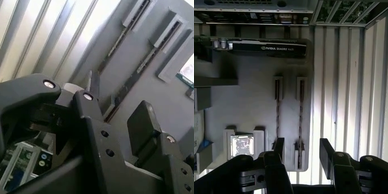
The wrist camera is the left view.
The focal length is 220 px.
farthest of the surface at (184,8) and the surface at (112,92) - the surface at (112,92)
sensor-to-surface at (178,163) distance - 3.8 inches
the surface at (121,43) z-depth - 8.6 inches
estimated 3D distance, the surface at (137,70) to the surface at (184,8) - 3.0 inches
the surface at (137,70) depth estimate - 9.5 inches
